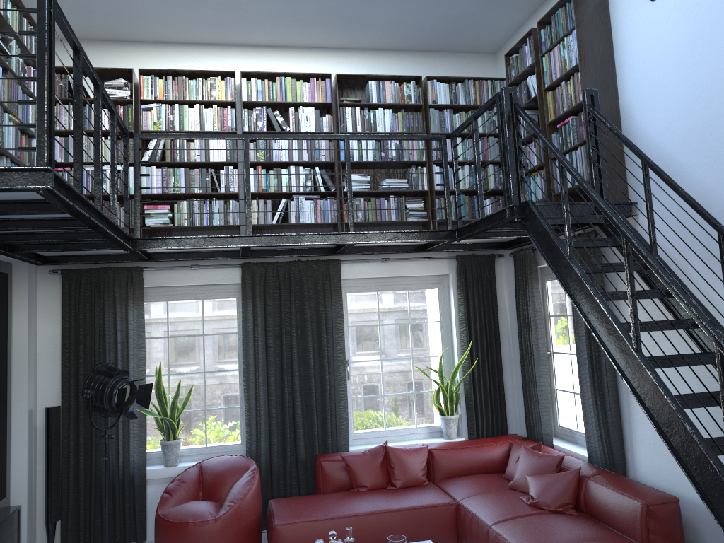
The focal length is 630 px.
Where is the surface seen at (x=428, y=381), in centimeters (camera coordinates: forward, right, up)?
(624, 66, -135)

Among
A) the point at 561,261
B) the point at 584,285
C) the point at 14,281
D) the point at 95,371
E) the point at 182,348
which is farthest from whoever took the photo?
the point at 182,348

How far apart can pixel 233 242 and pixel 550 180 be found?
2.60 metres

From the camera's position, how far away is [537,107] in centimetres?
551

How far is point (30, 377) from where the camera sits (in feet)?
17.2

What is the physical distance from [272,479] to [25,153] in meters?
3.37

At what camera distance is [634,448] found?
14.8 ft

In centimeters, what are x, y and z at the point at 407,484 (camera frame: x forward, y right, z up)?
(526, 38, -200)

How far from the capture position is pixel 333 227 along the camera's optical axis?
605cm

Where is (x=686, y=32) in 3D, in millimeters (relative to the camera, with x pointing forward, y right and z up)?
(3883, 2014, 1323)

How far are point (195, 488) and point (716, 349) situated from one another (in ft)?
13.6

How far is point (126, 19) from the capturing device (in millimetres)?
5498

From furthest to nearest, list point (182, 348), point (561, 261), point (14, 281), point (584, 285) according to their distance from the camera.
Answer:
1. point (182, 348)
2. point (14, 281)
3. point (561, 261)
4. point (584, 285)

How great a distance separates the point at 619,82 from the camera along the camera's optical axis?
15.0 feet

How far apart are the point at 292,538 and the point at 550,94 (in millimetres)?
3950

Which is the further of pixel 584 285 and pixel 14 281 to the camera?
pixel 14 281

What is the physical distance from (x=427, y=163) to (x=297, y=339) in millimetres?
2086

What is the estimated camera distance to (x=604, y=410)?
15.4 ft

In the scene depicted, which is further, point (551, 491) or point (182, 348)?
point (182, 348)

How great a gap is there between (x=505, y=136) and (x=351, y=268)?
7.51 ft

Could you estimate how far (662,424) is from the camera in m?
2.94

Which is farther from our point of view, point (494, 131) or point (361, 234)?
point (494, 131)

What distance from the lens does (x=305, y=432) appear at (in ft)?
18.8
